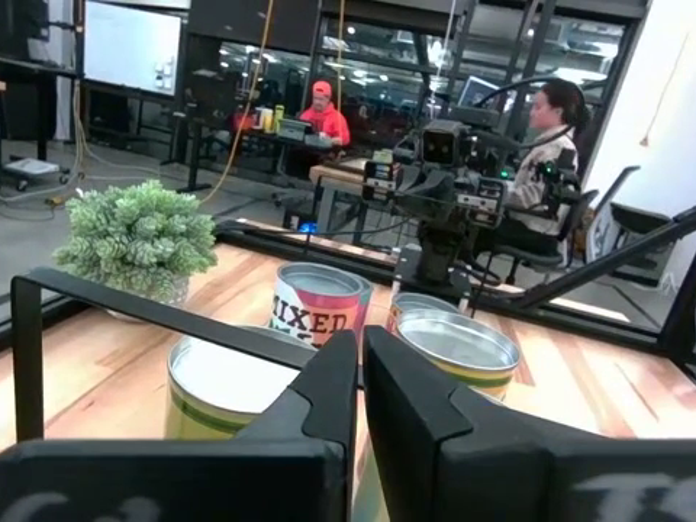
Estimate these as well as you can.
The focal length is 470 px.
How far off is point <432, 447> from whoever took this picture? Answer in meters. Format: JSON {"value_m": 0.06}
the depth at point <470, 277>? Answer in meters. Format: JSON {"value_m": 0.80}
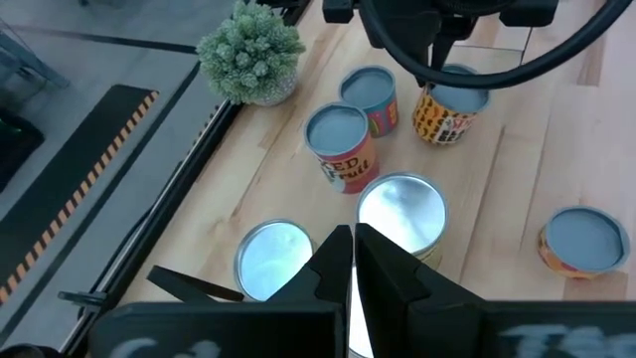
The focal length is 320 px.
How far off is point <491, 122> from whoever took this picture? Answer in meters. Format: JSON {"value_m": 0.37}
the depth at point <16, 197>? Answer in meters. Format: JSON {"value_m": 2.08}
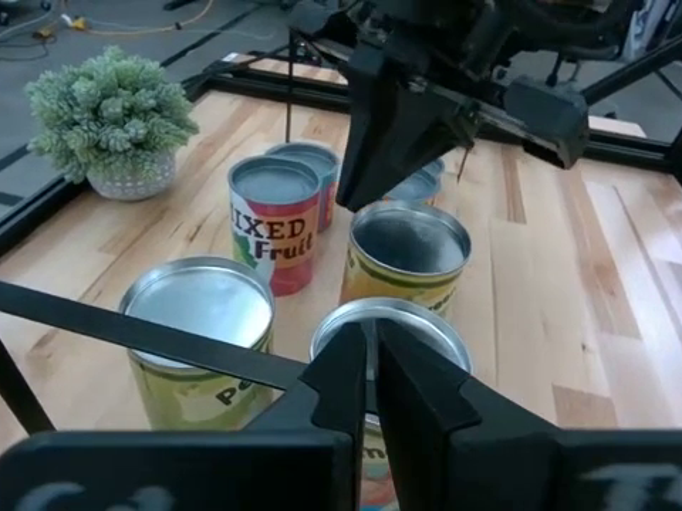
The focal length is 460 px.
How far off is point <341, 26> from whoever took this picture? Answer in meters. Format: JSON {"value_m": 0.28}
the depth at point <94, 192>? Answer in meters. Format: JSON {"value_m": 0.50}
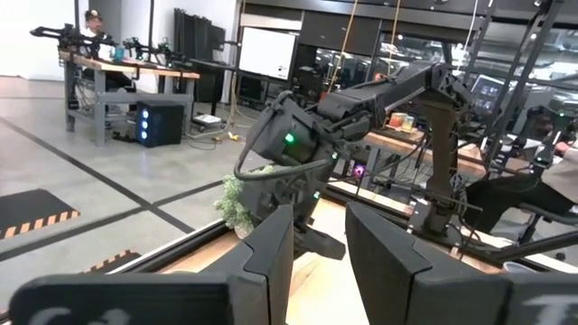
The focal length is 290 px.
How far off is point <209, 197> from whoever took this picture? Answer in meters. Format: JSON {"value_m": 2.61}
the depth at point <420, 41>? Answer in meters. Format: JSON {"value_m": 4.16}
